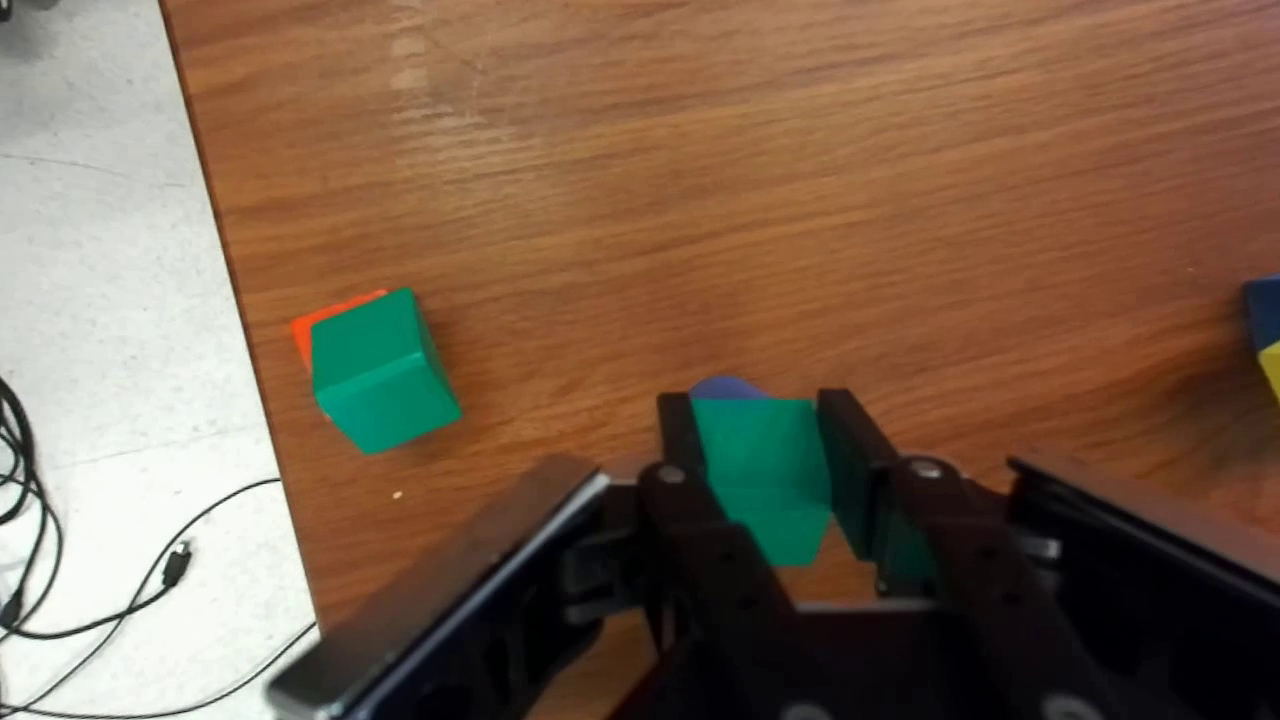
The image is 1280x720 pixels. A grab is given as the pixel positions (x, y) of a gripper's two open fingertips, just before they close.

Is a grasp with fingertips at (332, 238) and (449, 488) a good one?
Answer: Yes

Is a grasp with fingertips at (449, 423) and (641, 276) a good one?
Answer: No

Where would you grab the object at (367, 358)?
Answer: [[363, 259], [408, 481]]

